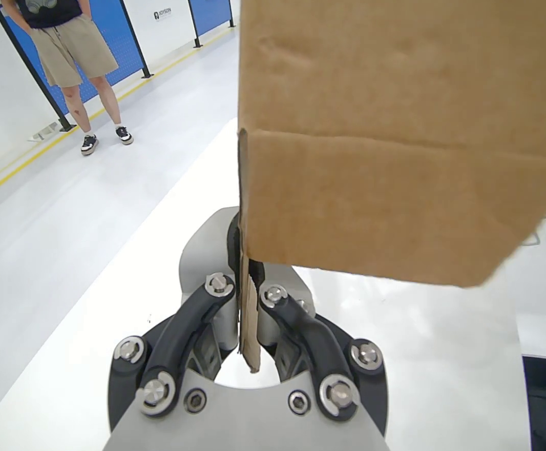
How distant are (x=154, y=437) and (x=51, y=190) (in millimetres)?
2307

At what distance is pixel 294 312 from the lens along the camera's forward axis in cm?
8.2

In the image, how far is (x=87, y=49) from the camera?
1593 mm

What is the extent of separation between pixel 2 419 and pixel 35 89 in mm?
2888

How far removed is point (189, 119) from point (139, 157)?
0.665 m

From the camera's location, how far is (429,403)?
0.264 metres

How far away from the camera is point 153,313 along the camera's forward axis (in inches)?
13.23

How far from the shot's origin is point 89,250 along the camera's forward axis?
1266 mm

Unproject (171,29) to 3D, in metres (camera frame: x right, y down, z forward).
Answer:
(-1.456, -2.842, 3.329)

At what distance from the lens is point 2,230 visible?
138.4 cm

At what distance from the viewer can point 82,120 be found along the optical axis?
1.901 m

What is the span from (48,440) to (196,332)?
0.360 metres

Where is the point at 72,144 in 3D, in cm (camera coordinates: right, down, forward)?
(-189.8, -77.5, 208.2)

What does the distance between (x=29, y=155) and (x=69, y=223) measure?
4.249 feet

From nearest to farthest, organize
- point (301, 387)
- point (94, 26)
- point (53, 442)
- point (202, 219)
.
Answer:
point (301, 387) → point (53, 442) → point (202, 219) → point (94, 26)

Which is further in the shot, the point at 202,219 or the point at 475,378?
the point at 202,219

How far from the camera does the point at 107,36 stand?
2.481 metres

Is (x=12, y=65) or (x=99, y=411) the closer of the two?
(x=99, y=411)

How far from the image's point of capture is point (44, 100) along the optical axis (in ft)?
6.529

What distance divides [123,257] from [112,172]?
1714 mm

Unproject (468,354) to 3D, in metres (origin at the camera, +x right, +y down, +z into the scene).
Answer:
(0.230, 0.151, 0.294)

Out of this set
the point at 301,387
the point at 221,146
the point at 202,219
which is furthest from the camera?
the point at 221,146

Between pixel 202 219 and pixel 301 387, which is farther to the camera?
pixel 202 219
